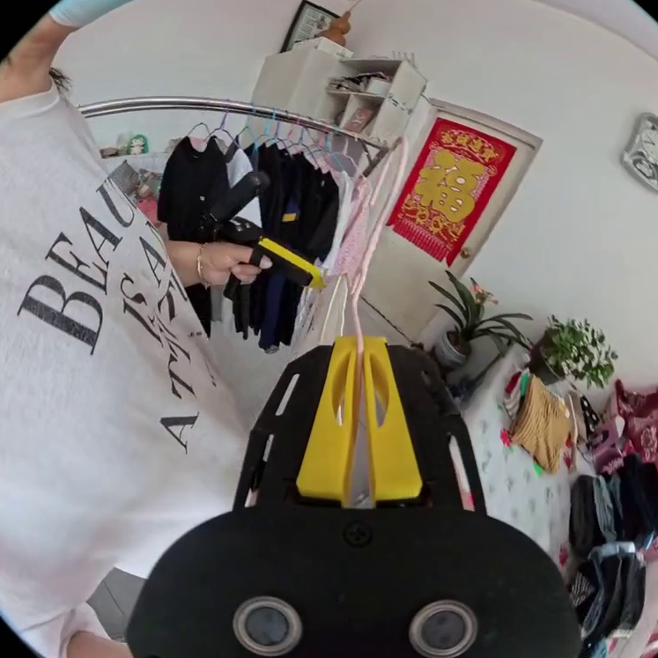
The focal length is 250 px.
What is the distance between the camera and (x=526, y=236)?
101.5 cm

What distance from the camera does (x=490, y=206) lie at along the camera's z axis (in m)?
1.19

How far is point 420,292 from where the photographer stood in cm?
178.5

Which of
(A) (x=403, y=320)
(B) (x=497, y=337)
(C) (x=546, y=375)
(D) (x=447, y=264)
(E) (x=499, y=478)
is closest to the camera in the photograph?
(E) (x=499, y=478)

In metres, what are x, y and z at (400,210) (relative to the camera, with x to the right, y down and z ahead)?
(0.514, -0.882, 1.676)

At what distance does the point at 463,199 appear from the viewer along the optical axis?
130.6 centimetres

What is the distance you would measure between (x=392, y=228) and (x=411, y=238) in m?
0.18

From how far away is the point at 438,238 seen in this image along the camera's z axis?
1.54 metres

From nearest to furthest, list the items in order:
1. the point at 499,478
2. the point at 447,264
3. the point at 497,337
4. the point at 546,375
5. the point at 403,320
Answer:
the point at 499,478
the point at 546,375
the point at 497,337
the point at 447,264
the point at 403,320

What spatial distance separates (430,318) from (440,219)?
0.72 metres

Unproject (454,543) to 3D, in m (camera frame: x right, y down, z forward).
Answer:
(0.026, 0.046, 0.036)

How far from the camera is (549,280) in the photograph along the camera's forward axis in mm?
984

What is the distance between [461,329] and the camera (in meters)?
1.38

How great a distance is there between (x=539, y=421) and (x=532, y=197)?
109.7cm

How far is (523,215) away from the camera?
38.97 inches

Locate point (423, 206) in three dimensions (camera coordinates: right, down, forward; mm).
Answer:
(639, -856, 1535)

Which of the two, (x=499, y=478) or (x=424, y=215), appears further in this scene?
(x=424, y=215)

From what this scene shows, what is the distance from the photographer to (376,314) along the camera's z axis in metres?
2.20

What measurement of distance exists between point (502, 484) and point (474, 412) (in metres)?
0.27

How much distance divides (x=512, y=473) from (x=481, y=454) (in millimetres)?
153

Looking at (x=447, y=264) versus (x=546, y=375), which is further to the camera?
(x=447, y=264)

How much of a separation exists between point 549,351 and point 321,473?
1276mm

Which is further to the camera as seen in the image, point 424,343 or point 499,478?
point 424,343
